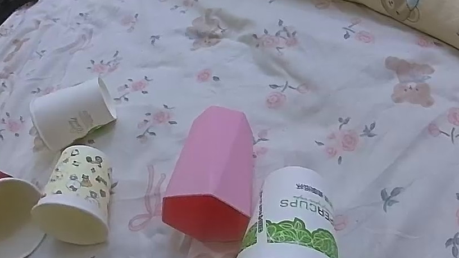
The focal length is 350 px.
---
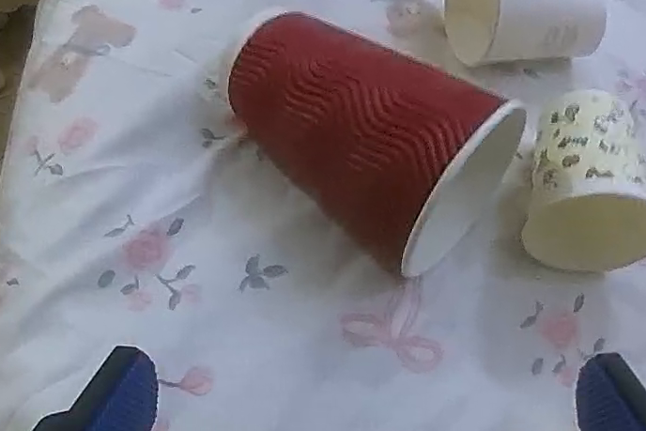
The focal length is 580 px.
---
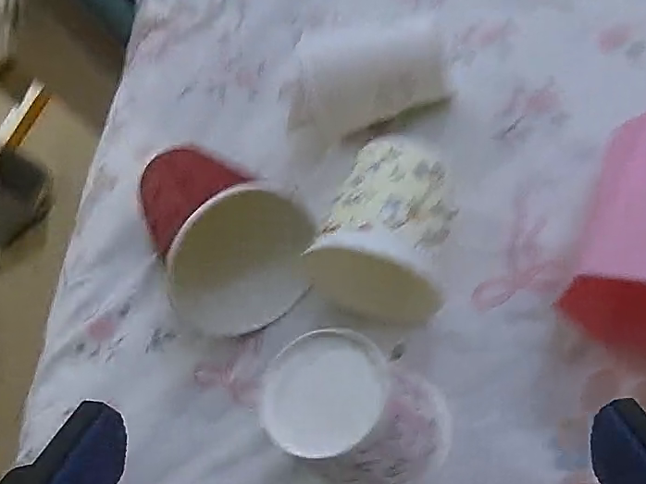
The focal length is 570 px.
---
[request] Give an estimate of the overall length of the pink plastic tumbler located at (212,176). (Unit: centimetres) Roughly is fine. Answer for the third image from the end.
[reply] That's around 11 cm.
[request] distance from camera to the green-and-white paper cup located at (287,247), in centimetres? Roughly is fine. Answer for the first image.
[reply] That's 18 cm.
